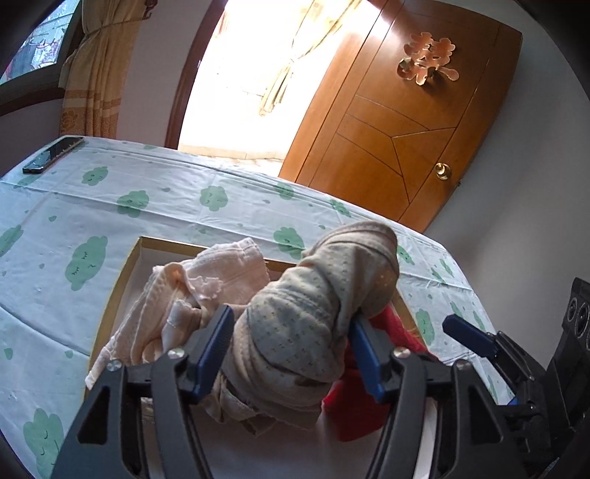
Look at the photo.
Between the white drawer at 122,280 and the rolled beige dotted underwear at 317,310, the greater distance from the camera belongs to the white drawer.
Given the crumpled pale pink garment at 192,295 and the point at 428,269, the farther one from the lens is the point at 428,269.
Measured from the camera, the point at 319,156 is forty-two inches away.
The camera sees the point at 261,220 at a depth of eleven inches.
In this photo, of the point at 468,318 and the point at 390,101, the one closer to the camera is the point at 468,318.
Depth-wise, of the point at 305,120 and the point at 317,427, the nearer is the point at 317,427.
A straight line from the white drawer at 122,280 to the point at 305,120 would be fifty inches long.
